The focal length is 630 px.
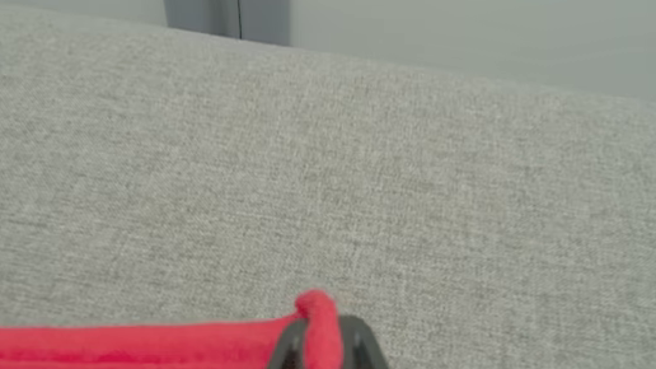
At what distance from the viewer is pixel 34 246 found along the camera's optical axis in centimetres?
16.5

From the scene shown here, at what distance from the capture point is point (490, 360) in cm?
15.3

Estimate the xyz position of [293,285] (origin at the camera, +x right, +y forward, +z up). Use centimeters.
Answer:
(-0.9, 16.3, -2.7)

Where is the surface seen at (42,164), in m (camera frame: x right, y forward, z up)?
(-0.085, 0.186, 0.006)

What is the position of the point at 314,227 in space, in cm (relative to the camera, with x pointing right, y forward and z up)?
(-0.4, 17.8, -1.2)

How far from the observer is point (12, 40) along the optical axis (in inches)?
9.25

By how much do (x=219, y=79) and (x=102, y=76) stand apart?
0.04 metres

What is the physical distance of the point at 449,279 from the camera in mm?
169

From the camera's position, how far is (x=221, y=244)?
170 millimetres

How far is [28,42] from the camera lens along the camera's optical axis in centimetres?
23.5

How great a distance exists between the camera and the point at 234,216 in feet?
0.58

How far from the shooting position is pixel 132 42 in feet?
0.78

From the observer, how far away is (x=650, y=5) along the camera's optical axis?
0.48 m

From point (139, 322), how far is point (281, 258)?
0.135 feet

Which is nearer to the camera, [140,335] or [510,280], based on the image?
[140,335]

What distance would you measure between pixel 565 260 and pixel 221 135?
110mm

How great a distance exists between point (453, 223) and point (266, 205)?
5.4 cm

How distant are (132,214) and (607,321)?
0.13 m

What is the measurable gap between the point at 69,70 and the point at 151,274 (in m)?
0.10
